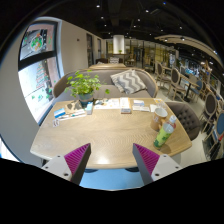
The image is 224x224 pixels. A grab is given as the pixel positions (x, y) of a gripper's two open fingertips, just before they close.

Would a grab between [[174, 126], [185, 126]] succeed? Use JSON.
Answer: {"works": false, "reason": "finger_hits_object"}

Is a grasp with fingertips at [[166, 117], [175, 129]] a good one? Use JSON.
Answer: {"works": true}

